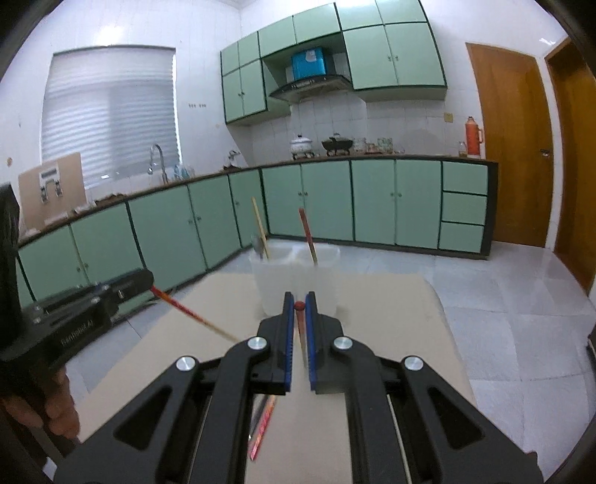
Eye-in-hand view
Distance of pixel <234, 148> from camera < 5 m?
A) Yes
B) No
A
How far would I have to move to get from pixel <438, 72> to pixel <234, 148> in a straight line?
A) 7.44 m
B) 1.28 m
C) 4.14 m
D) 2.30 m
D
Need depth of pixel <465, 184> from the camera.
A) 0.67 m
B) 0.35 m
C) 1.29 m
D) 0.18 m
C
how far away is pixel <438, 72> from the camera in this shot
A) 0.56 m
B) 1.11 m
C) 2.22 m
B
Could you estimate how far pixel <448, 217> is from the camera?
A) 1.45 m
B) 0.99 m
C) 2.13 m
A
From the viewpoint of this shot, is pixel <331, 222> under 4 m away?
A) No
B) Yes
B
I need to know if pixel <116, 215> is closer than 0.7 m to the camera.
A) No
B) Yes
A
